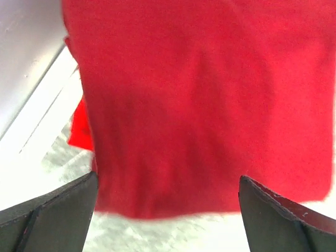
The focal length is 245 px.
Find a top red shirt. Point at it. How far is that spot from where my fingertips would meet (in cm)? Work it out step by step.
Where the fingertips would meet: pixel (167, 180), depth: about 14.9 cm
Top red shirt: pixel (203, 100), depth: about 22.4 cm
Forward = object depth - fingertip depth = 22.4 - 14.9 = 7.5 cm
Right of the fingertips: about 3.0 cm
Down from the fingertips: about -6.5 cm
Total distance = sqrt(forward^2 + right^2 + down^2) = sqrt(7.5^2 + 3.0^2 + (-6.5)^2) = 10.4 cm
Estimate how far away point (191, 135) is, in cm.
22.3
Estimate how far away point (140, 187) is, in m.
0.21
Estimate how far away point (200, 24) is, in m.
0.21
